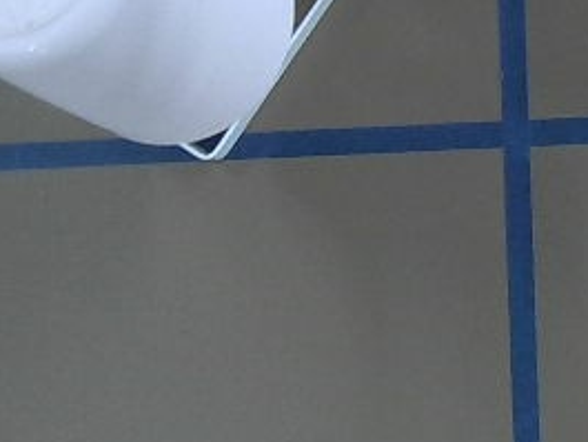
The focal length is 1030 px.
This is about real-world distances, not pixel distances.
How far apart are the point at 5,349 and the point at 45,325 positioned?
1.8 cm

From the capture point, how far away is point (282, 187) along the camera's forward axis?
39.1cm

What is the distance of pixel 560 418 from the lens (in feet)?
1.225

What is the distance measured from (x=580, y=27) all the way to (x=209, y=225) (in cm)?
15.6

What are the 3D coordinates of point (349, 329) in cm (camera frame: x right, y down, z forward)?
(2.1, 4.1, 38.8)

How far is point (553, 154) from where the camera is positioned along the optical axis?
37.1 centimetres

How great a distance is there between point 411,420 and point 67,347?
133mm

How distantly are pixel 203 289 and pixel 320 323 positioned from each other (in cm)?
4.6

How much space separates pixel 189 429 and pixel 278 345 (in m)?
0.047

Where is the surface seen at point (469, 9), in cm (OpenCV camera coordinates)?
(6.4, -7.8, 37.5)

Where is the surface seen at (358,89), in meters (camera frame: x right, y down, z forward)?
(0.024, -0.049, 0.384)

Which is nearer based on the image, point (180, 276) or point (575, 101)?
point (575, 101)

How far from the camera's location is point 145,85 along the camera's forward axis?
0.872 feet

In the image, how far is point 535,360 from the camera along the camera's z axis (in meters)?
0.375

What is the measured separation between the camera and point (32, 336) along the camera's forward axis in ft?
1.348

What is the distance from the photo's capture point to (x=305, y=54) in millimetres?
388

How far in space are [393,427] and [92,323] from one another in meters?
0.120

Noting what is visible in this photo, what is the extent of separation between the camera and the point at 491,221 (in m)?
0.376

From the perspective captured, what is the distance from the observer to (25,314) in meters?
0.411
